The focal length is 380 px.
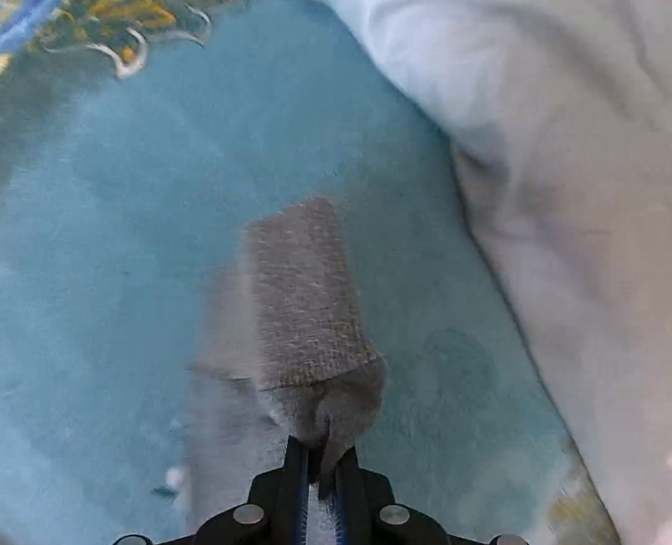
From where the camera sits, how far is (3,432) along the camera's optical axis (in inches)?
5.72

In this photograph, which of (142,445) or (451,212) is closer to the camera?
(142,445)

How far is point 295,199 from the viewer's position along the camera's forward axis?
20.6cm

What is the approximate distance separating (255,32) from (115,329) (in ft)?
0.63

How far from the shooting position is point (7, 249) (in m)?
0.15

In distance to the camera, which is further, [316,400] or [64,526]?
[64,526]

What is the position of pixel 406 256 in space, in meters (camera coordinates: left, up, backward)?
(-0.042, 0.010, -0.228)

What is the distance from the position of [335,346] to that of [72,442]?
169 mm

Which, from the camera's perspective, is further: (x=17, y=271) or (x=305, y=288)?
(x=17, y=271)

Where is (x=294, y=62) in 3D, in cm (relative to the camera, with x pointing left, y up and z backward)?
(2.2, 12.9, -20.5)

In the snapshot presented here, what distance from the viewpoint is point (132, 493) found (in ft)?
0.56

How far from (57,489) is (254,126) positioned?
245mm

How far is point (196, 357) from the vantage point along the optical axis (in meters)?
0.19

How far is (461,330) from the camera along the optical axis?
0.793 feet

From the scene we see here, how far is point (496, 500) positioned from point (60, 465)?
0.33 metres

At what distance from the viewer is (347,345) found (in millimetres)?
124

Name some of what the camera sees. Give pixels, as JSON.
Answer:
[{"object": "pale blue-white quilt", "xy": [555, 121]}]

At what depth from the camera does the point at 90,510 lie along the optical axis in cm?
16.1
